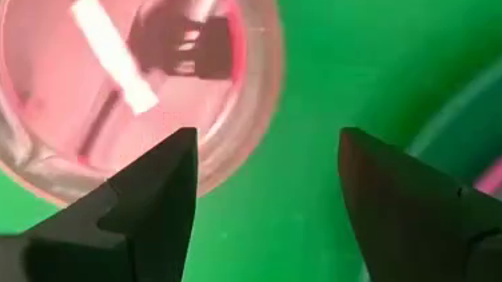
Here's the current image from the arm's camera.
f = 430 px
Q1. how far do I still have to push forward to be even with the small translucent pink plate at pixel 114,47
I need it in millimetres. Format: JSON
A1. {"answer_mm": 100}

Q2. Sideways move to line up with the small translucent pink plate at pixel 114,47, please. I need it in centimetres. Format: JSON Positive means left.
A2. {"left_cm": 6.6}

